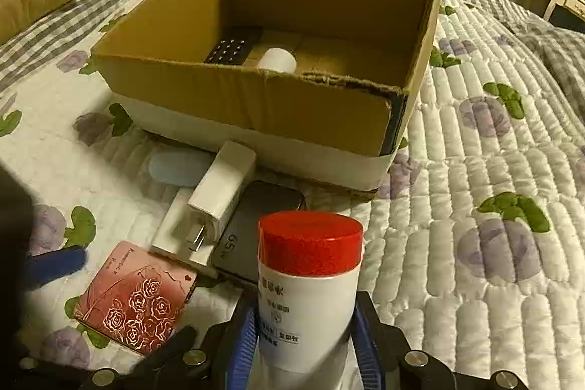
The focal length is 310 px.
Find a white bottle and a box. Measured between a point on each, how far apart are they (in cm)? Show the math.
White bottle: pixel (309, 252), depth ≈ 8.7 cm
Box: pixel (354, 15), depth ≈ 25.8 cm
Difference across the image ≈ 21.6 cm
Depth difference = 25.8 − 8.7 = 17.1 cm
Distance = √(difference across the image² + depth difference²) = √(21.6² + 17.1²) = 27.5 cm
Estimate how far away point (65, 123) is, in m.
0.220
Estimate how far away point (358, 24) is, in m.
0.265
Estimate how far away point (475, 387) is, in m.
0.064
